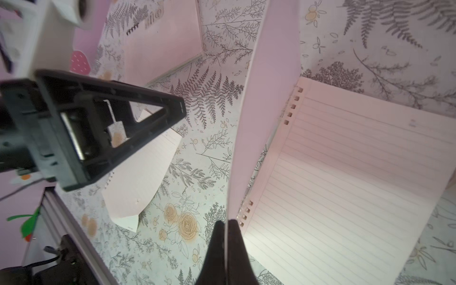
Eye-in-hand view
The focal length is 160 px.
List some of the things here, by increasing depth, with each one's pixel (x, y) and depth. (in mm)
- white lined paper: [343, 192]; 172 mm
- white lined paper: [132, 185]; 333 mm

